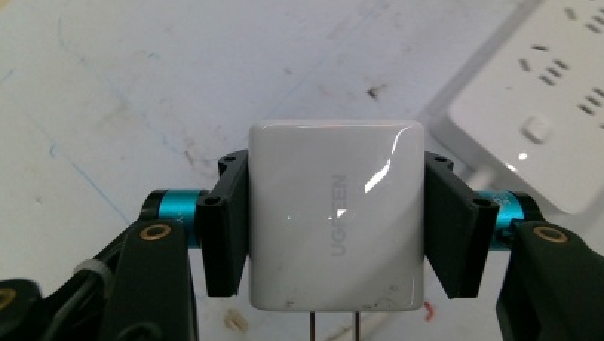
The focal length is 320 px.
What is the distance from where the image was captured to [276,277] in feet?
0.29

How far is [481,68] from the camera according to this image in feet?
0.59

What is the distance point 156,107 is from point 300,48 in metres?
0.11

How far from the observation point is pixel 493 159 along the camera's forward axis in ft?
0.56

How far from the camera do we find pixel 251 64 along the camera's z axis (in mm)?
220

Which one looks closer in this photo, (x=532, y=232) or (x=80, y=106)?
(x=532, y=232)

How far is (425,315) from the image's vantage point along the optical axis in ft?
0.60

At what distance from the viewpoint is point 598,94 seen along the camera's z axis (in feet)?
0.58

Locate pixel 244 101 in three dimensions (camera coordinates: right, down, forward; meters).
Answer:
(-0.039, -0.046, 0.214)

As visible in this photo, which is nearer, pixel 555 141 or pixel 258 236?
pixel 258 236

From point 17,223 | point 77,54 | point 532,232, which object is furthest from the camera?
point 77,54

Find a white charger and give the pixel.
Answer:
(337, 215)

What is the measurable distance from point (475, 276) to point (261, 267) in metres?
0.05

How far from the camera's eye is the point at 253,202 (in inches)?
3.57

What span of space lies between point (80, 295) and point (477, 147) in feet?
0.60

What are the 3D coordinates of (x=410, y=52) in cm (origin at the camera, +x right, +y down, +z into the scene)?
(7.4, -8.0, 21.8)

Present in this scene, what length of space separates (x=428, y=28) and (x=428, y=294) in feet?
0.57

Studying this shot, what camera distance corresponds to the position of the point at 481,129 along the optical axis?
6.79 inches
